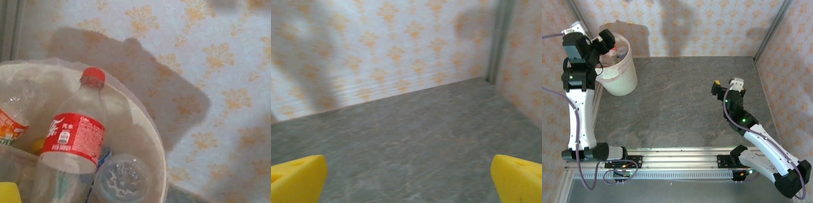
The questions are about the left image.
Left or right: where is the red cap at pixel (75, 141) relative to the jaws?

left

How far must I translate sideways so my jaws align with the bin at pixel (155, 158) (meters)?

0.013 m to the left

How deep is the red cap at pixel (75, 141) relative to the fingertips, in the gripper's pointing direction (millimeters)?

180 mm

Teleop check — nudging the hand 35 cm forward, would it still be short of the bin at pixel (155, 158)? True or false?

false

